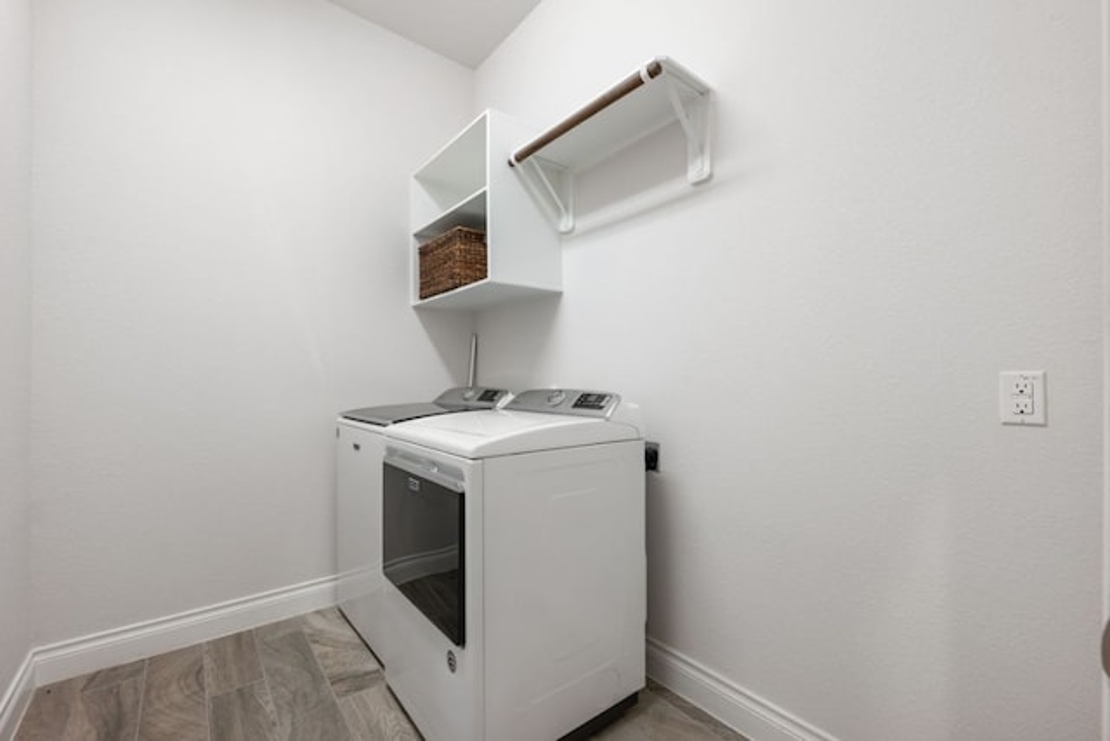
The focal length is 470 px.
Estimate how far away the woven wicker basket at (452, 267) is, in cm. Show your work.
Edges: (483, 231), (420, 300)
Actual size ≈ 39.5 cm
Size in the image = √((483 − 420)² + (300 − 231)²) = 93 px
Distance from the camera = focal length × actual size / size in the image = 470 × 39.5 / 93 = 199.6 cm
